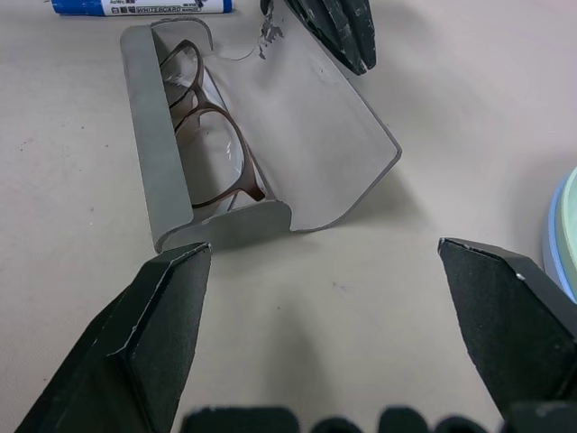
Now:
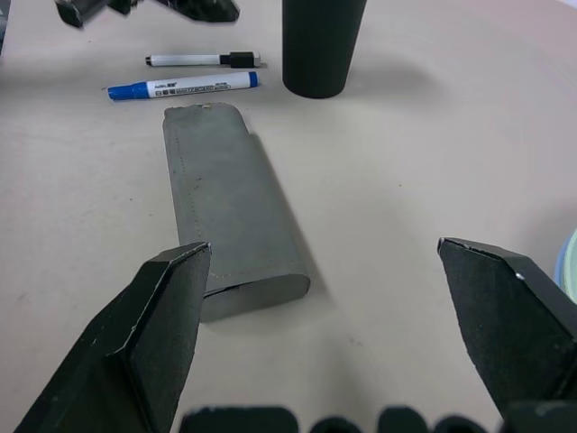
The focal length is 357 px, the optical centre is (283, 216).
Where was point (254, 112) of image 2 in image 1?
[228, 40]
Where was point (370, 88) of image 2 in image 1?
hidden
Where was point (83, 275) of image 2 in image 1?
[25, 211]
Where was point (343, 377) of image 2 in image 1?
[327, 322]
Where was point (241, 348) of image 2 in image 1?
[213, 292]
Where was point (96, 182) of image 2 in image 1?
[41, 107]
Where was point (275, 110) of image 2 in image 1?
[252, 39]
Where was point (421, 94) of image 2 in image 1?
[410, 33]
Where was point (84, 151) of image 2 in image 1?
[24, 71]
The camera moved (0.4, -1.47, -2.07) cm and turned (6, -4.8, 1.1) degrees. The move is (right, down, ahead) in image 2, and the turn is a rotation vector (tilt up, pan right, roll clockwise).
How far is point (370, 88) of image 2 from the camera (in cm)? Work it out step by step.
Same point in image 1: hidden, so can't triangulate
Depth by eye ~ 32.9 cm
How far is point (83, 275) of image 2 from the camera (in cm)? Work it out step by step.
Same point in image 1: (25, 211)
Lens distortion: small
Corrected for the turn = (25, 211) rotated by (-6, 4.8, -1.1) degrees = (67, 252)
Disparity in y = 252 - 275 = -23 px
Pixels from centre = 252 - 216 = 36 px
Depth = (focal length * move down - pixels from centre * move ahead) / disparity = (357 * (-1.47) - 36 * (-2.07)) / (-23) = (-524.79 - (-74.52)) / (-23) = -450.27 / (-23) = 19.6 cm
